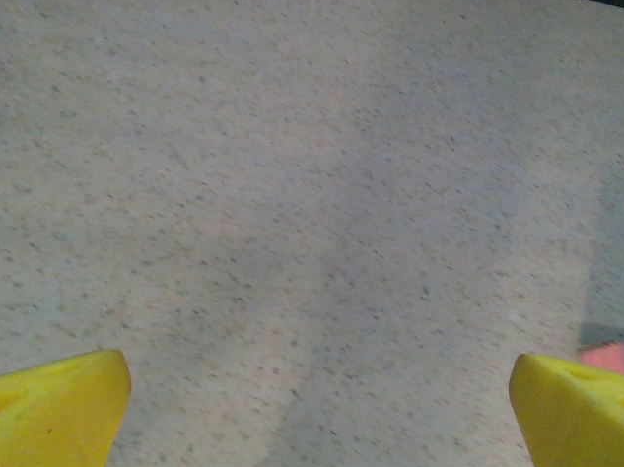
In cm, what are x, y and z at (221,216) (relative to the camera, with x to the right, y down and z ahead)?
(-6.0, -1.1, 25.3)

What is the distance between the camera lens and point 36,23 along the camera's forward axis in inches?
11.84

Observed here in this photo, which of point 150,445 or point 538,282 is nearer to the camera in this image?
point 150,445

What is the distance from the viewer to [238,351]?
21.7 centimetres

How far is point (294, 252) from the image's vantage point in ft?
0.822

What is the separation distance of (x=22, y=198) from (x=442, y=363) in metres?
0.278

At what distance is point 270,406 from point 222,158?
0.548 ft

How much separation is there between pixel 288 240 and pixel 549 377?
0.189 meters

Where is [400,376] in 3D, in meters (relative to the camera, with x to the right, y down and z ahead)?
(0.053, 0.085, 0.227)

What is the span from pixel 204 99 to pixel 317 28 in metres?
0.140

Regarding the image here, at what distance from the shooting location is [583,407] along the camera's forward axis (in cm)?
6.9

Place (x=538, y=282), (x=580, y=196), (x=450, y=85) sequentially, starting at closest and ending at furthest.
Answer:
(x=538, y=282)
(x=580, y=196)
(x=450, y=85)

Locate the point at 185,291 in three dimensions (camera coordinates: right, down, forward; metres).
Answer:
(-0.075, 0.034, 0.227)

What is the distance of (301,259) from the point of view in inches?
9.81

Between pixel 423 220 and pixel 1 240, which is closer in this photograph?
pixel 1 240

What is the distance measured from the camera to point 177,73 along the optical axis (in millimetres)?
303

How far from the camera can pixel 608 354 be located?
9.16 inches

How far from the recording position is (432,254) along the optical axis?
268 millimetres

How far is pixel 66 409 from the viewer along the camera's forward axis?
0.073m

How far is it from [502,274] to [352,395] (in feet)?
0.457

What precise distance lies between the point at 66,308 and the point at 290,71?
0.243m

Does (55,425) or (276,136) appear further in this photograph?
(276,136)

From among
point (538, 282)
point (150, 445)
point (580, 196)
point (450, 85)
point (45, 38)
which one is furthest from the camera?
point (450, 85)
